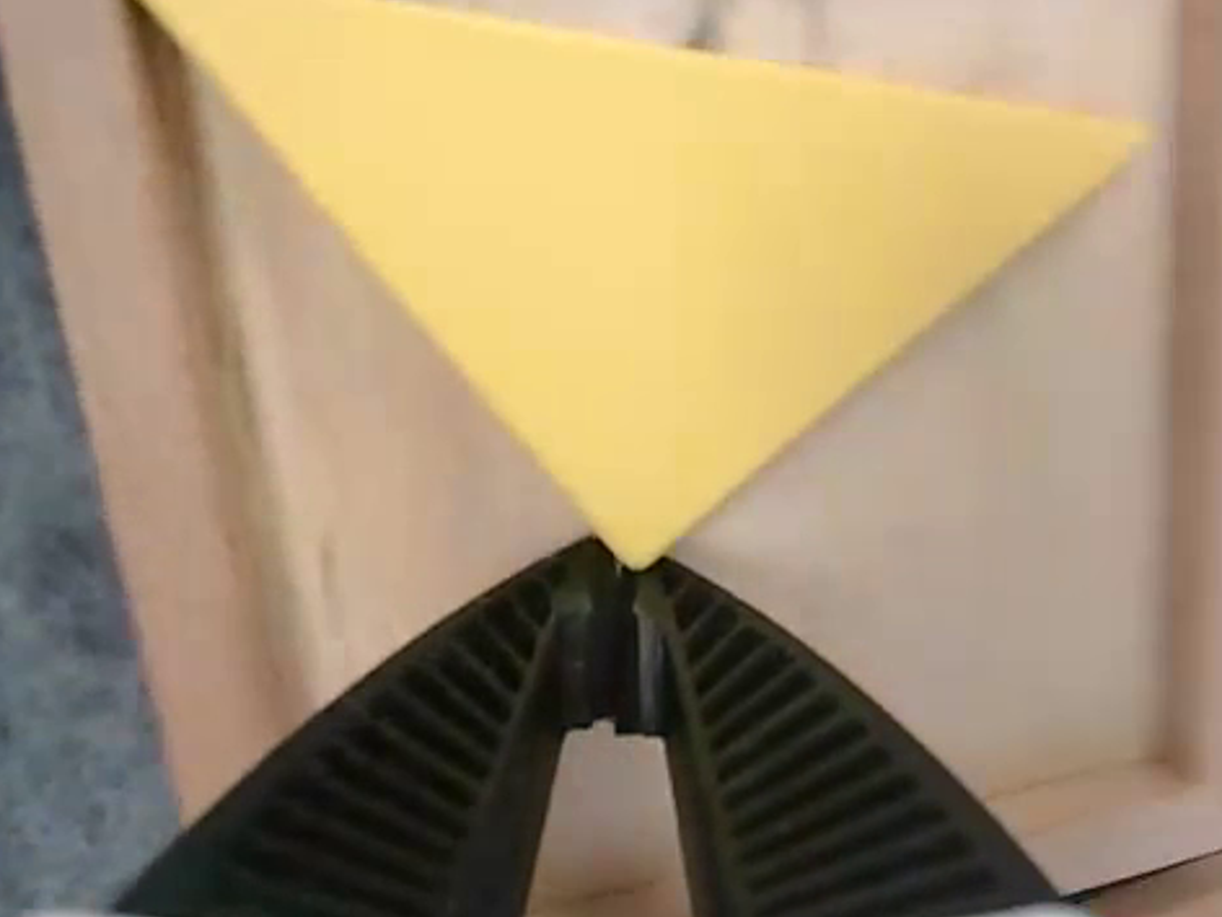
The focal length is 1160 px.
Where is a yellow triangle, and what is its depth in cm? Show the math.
Pixel: (627, 265)
Edges: (561, 488), (636, 43)
Size in the image = sqrt((636 - 561)^2 + (488 - 43)^2) = 451 px
True size ≈ 4.4 cm
Depth = focal length * true size / size in the image = 1160 * 4.4 / 451 = 11.3 cm
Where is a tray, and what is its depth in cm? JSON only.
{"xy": [68, 314], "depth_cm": 10.5}
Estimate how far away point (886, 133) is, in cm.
11.6
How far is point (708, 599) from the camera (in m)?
0.117
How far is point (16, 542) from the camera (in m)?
0.112
